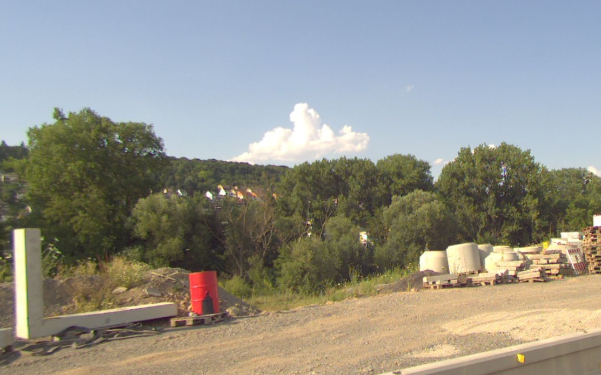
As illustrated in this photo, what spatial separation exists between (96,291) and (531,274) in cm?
1193

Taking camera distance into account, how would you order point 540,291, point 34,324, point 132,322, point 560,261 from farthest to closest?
point 560,261
point 540,291
point 132,322
point 34,324

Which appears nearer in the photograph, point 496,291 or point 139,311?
point 139,311

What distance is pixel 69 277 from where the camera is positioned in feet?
40.2

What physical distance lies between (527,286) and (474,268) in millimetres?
5848

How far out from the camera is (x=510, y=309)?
10.5 metres

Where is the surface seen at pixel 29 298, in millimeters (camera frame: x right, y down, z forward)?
(-4504, 1830, 9713)

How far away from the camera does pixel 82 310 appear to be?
11.4 metres

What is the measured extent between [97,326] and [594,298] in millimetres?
10450

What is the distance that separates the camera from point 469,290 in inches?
542

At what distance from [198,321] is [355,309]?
3244 millimetres

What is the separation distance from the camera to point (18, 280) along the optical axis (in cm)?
997

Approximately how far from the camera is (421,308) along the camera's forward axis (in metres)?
11.0

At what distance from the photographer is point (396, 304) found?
38.9 ft

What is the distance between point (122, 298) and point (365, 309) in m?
5.15

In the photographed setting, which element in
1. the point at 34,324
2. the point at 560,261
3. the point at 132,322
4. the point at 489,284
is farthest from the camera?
the point at 560,261

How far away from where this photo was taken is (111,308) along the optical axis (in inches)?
458

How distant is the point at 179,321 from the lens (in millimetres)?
11220

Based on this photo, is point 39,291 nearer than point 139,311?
Yes

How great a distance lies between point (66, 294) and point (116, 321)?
6.28 ft

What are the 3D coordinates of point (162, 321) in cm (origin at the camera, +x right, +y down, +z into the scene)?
(-284, 272, 1163)

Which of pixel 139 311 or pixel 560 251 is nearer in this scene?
pixel 139 311

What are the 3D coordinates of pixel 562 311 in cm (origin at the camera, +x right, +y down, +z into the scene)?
(459, 208, 878)
